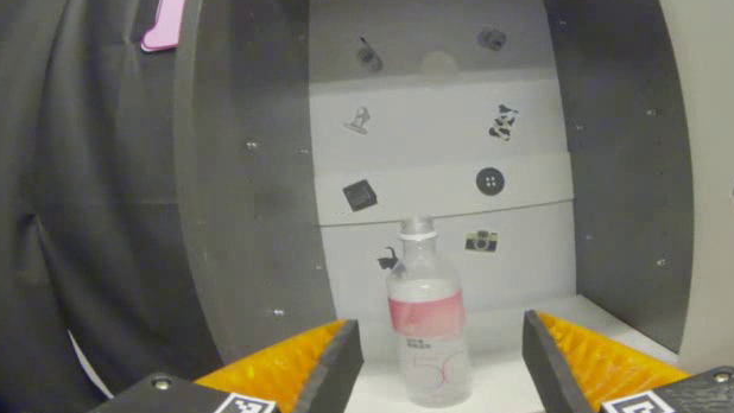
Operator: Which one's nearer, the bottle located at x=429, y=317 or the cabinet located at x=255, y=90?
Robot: the bottle
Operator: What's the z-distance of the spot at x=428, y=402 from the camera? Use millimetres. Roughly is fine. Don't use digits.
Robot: three hundred twenty-five millimetres
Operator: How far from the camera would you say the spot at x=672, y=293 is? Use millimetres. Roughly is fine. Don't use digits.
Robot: two hundred sixty-seven millimetres
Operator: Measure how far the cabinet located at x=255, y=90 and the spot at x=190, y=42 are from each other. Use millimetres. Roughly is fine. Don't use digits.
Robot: one hundred twenty-two millimetres
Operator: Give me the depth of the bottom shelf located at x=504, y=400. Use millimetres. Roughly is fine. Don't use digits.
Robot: three hundred seven millimetres
